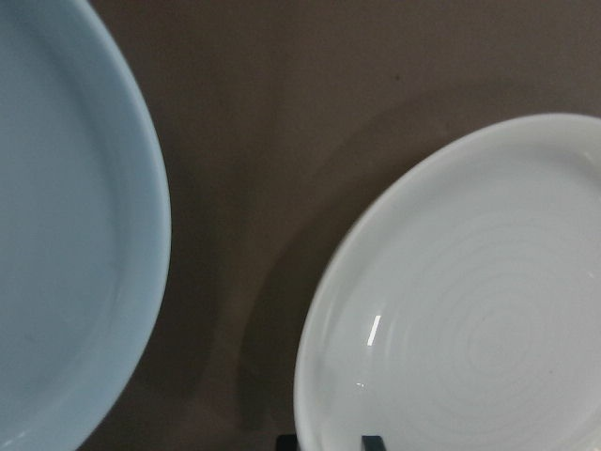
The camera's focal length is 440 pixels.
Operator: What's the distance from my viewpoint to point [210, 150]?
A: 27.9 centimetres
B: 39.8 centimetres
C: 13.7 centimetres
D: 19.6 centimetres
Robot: C
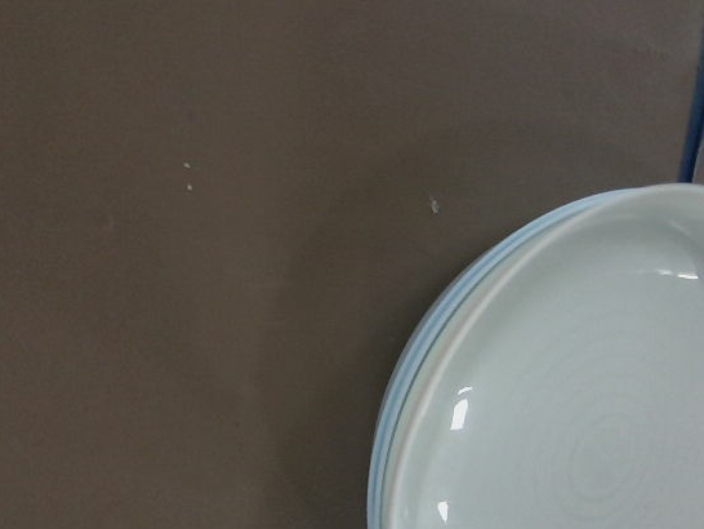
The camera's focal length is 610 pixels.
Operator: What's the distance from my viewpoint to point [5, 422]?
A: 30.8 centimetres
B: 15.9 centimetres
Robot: B
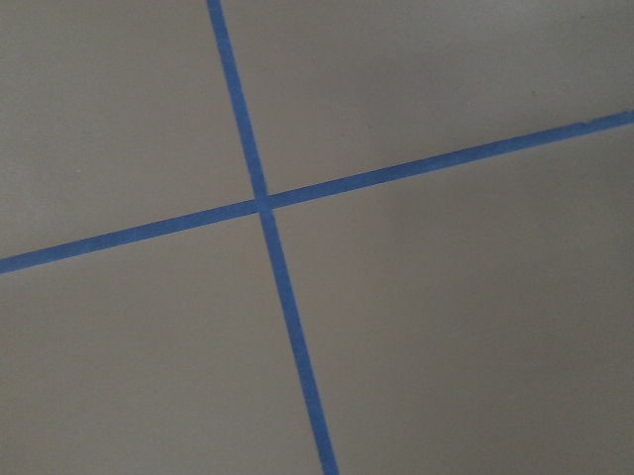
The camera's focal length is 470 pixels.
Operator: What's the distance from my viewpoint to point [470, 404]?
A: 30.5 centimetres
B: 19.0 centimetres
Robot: A
